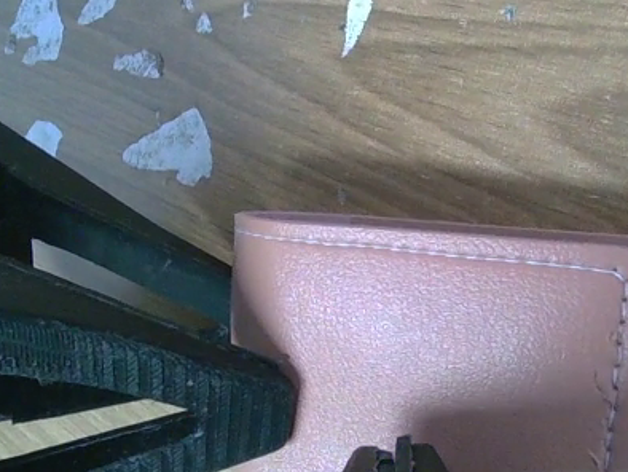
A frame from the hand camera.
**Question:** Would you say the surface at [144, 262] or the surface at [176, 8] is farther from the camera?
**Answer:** surface at [176, 8]

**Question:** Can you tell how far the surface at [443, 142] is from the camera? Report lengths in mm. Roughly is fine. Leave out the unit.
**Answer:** 113

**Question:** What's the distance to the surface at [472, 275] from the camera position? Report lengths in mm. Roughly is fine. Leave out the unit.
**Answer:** 88

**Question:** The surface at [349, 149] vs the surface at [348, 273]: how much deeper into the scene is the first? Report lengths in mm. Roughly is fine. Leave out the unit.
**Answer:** 27

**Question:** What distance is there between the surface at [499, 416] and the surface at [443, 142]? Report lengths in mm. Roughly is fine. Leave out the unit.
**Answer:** 51

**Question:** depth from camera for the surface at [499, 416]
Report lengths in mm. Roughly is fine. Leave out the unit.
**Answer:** 86

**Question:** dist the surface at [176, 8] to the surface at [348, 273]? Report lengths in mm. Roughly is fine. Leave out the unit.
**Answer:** 94

